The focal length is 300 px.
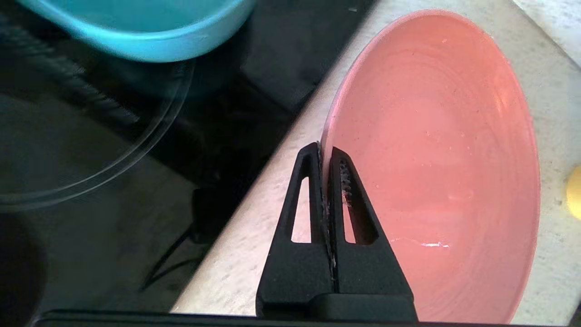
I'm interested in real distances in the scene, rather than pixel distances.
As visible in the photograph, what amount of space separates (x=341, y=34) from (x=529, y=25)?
17.0 centimetres

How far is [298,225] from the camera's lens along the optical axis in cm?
20.1

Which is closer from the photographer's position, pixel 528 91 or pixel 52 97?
pixel 52 97

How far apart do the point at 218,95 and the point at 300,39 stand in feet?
0.220

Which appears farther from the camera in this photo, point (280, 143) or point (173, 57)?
point (280, 143)

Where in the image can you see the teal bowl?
[145,31]

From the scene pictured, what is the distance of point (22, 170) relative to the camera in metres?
0.158

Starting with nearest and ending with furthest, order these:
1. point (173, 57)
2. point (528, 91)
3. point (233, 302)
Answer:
1. point (173, 57)
2. point (233, 302)
3. point (528, 91)

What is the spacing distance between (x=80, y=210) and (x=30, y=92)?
0.070 meters

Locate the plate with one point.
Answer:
(435,150)

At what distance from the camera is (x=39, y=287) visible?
0.159 meters

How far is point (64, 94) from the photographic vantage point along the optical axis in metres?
0.163

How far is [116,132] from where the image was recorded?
0.170 m

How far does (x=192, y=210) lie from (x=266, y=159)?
0.183 feet

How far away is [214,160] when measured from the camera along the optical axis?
0.183 meters

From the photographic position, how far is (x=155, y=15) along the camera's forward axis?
171 mm

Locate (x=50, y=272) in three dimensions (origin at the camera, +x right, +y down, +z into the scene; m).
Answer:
(-0.133, 0.058, 0.161)

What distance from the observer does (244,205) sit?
0.619 ft

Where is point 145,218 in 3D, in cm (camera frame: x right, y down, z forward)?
(-8.6, 3.0, 17.3)

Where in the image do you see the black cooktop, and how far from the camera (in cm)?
[149, 190], 17.3 cm
